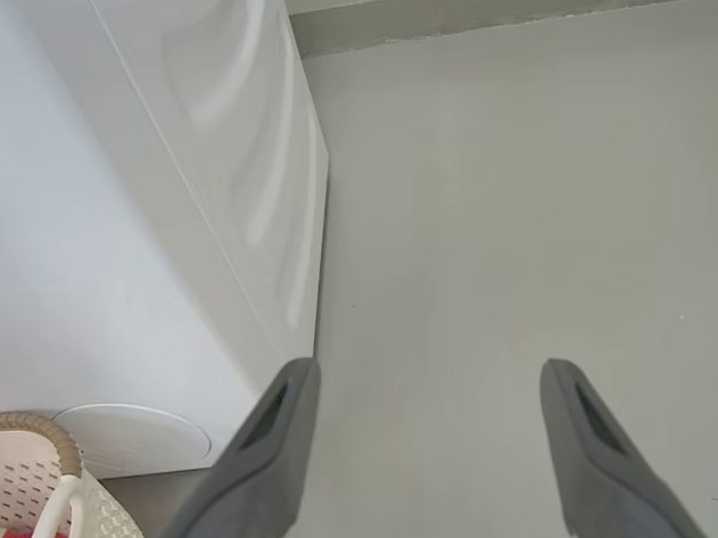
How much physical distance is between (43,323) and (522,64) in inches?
31.91

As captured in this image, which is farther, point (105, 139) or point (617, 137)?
point (617, 137)

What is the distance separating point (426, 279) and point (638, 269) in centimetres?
22.1

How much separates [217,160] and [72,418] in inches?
8.34

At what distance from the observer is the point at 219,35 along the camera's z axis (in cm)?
40.8

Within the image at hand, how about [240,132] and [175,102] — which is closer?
[175,102]

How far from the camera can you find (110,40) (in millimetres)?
266

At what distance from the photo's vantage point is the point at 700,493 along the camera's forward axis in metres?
0.389

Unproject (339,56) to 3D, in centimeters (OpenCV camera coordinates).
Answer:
(-3.4, -38.0, 106.7)

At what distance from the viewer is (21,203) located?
0.276 m

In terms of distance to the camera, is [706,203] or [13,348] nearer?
[13,348]

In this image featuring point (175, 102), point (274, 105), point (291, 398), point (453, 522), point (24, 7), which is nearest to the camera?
point (291, 398)

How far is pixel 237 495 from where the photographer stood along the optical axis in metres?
0.076

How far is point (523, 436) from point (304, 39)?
2.782 feet

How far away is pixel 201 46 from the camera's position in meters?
0.373

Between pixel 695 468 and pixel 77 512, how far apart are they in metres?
0.434

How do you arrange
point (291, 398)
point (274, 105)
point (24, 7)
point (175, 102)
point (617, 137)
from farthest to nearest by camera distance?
point (617, 137)
point (274, 105)
point (175, 102)
point (24, 7)
point (291, 398)

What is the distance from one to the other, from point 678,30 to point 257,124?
2.546 feet

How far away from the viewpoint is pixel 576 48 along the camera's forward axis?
92.0 cm

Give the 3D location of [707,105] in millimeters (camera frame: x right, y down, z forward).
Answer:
(464, -221, 738)

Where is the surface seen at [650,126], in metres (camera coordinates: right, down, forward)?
(0.381, -0.187, 0.730)

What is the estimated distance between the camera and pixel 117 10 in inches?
10.78

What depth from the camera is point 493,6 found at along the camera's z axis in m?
1.007
